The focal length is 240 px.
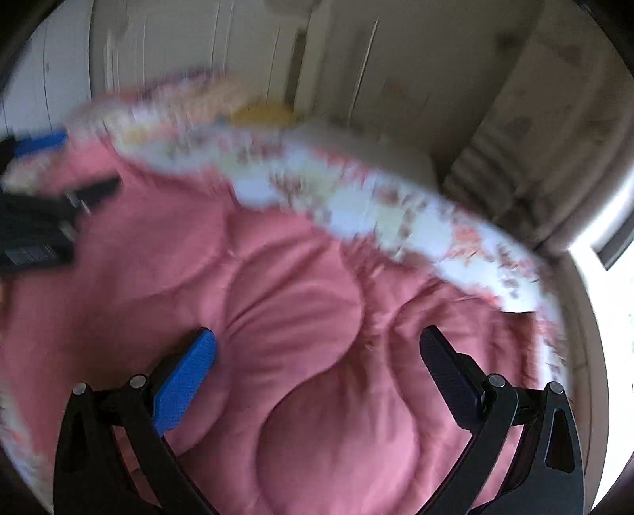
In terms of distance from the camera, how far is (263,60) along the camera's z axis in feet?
2.432

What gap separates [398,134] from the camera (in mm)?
865

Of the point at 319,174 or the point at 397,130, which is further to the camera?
the point at 397,130

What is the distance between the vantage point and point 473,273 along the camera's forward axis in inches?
10.05

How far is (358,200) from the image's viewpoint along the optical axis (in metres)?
0.287

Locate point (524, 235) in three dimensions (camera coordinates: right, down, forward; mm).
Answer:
(438, -58, 378)

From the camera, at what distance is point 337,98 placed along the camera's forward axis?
0.827m

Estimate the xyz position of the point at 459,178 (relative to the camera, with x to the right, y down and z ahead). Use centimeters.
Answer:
(43.7, -25.6, 62.7)

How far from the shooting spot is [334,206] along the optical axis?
270 millimetres

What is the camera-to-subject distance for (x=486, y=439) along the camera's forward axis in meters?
0.039

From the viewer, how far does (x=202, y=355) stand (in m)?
0.094

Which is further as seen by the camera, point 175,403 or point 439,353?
point 439,353

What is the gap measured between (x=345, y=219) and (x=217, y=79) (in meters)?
0.964

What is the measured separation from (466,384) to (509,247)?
0.373 metres

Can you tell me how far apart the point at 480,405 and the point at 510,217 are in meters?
0.604

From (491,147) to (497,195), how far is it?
14.8 centimetres

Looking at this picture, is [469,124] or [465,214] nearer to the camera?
[465,214]
